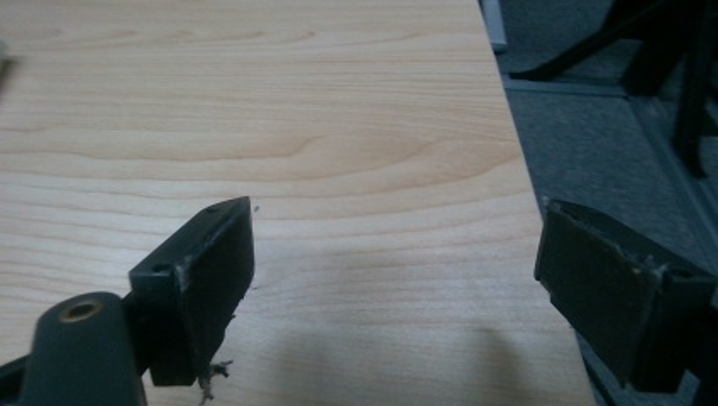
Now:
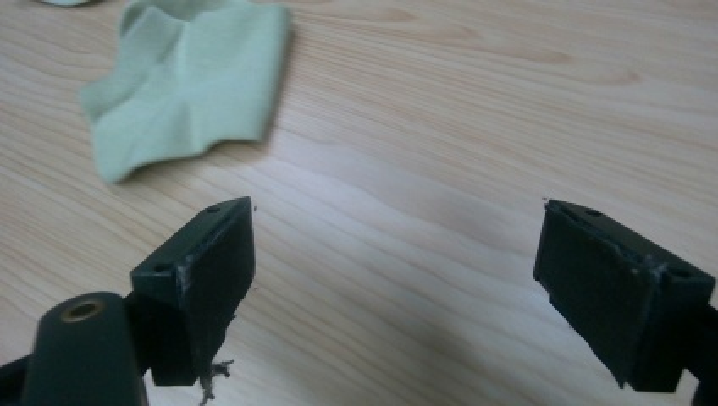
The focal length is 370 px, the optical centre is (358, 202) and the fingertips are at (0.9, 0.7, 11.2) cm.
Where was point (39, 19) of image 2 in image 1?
out of view
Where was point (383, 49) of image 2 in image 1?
[106, 57]
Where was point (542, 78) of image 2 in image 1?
[242, 48]
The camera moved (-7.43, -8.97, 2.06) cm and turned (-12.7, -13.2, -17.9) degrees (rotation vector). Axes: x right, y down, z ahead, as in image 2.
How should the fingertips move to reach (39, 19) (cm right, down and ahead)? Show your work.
Same point in image 1: out of view, so can't triangulate
Depth by eye ≈ 22.4 cm
Right of the camera ≈ -19.5 cm
Down from the camera ≈ -11.2 cm
Offset = (right, down, depth) − fingertips = (-19.5, -11.2, 22.4) − (0.9, 0.7, 11.2) = (-20.4, -11.9, 11.2) cm
Is that point where the fingertips would close? no
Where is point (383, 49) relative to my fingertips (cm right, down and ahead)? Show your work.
Same point in image 1: (106, 57)
Lens distortion: small
With the camera's turn undone = (106, 57) rotated by (12.7, 13.2, 17.9) degrees = (258, -87)
Shift in y = -87 − 49 = -136 px
Pixels from centre = -87 − 202 = -289 px
Depth = (focal length × move down − pixels from centre × move ahead) / shift = (370 × (-8.97) − (-289) × 2.06) / (-136) = (-3318.9 − (-595.34)) / (-136) = -2723.56 / (-136) = 20.0 cm
Right of the camera = (x − centre x) × depth / focal length = (383 − 358) × 20.0 / 370 = 1.4 cm
Down from the camera = (y − centre y) × depth / focal length = (49 − 202) × 20.0 / 370 = -8.3 cm
Offset = (right, down, depth) − fingertips = (1.4, -8.3, 20.0) − (0.9, 0.7, 11.2) = (0.5, -9.0, 8.8) cm
Is that point where the fingertips would close? no
